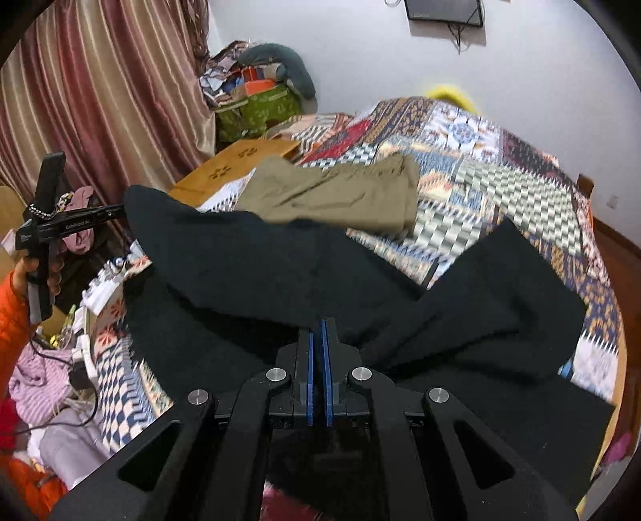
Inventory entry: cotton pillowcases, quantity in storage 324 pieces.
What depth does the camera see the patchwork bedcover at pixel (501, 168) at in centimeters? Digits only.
37.2
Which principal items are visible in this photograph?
The photograph shows a bed with a patterned cover, black and olive-brown garments, a striped curtain, a pile of assorted belongings, and a black gripper.
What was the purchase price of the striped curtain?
The photograph cannot show that.
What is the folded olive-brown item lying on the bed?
A folded garment.
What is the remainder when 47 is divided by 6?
The remainder is 5, because 6 multiplied by 7 equals 42.
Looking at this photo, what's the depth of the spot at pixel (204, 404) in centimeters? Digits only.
6.2
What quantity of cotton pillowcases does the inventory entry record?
324 pieces.
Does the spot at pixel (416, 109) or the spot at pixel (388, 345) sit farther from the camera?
spot at pixel (416, 109)
